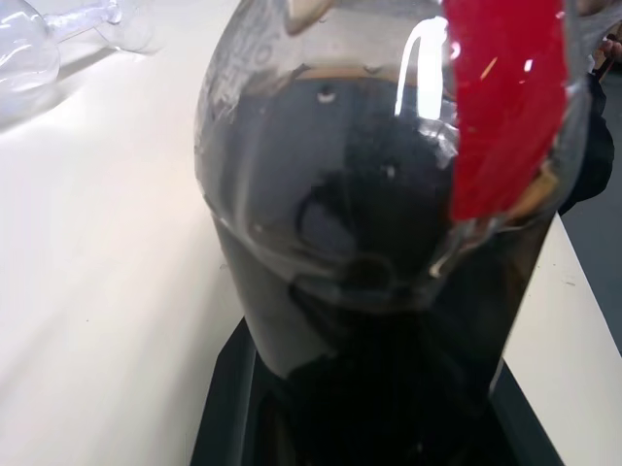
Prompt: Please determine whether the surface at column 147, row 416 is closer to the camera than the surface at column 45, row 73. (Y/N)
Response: Y

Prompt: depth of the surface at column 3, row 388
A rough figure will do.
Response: Depth: 0.13 m.

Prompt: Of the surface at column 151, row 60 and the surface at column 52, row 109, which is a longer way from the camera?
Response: Farther: the surface at column 151, row 60

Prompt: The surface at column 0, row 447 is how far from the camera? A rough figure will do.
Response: The surface at column 0, row 447 sits about 0.12 m away.

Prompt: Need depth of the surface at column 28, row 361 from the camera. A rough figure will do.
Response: The surface at column 28, row 361 sits about 0.13 m away.

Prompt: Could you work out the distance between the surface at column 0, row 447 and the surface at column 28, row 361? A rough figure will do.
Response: Roughly 0.03 m in a straight line.

